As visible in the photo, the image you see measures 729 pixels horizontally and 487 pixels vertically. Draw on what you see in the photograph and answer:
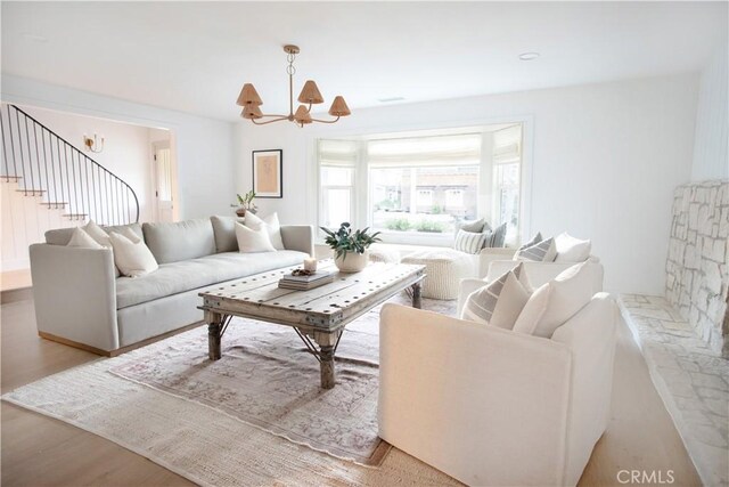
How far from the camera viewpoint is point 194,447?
1.81 meters

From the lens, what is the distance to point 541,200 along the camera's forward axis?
15.3 feet

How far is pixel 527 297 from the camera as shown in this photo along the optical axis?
158 centimetres

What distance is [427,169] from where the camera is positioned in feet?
20.4

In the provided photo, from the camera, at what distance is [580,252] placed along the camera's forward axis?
2812 millimetres

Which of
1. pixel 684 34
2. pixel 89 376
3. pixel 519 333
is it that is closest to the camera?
pixel 519 333

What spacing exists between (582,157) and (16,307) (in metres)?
6.11

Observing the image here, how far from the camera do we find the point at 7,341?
3.04 m

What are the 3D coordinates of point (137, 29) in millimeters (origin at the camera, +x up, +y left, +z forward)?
(1595, 1692, 2961)

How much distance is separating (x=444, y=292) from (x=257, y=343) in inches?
81.1

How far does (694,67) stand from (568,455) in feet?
13.6

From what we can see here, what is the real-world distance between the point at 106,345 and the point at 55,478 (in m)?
1.31

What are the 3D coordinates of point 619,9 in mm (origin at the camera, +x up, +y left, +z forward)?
(1522, -1659, 2592)

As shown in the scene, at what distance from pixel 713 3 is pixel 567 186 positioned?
220cm

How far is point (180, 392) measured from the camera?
2287 mm

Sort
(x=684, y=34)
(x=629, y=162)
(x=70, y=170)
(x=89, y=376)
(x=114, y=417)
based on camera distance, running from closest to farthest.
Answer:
(x=114, y=417)
(x=89, y=376)
(x=684, y=34)
(x=629, y=162)
(x=70, y=170)

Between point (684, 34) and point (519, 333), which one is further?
point (684, 34)

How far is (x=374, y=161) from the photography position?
21.0 feet

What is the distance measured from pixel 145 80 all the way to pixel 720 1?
4.90 metres

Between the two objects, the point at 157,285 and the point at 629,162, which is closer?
the point at 157,285

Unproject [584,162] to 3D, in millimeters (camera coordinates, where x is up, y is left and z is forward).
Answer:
(895, -2438, 4398)

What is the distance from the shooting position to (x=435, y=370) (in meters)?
1.56

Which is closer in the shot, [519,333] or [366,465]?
[519,333]
